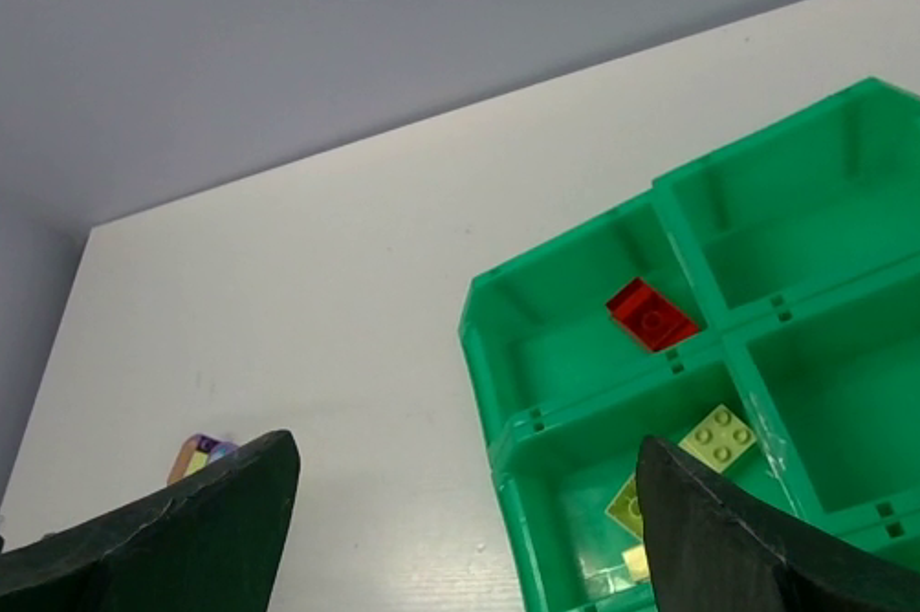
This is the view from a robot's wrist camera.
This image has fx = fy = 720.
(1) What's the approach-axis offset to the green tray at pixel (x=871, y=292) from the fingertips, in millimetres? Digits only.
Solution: 185
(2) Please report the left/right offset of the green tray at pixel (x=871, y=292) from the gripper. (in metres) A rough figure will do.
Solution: right by 0.20
